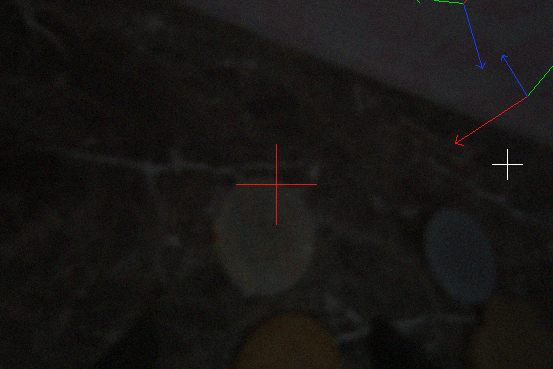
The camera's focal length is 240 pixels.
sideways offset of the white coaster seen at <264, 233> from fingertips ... Right 5 mm
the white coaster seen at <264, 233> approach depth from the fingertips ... 133 mm
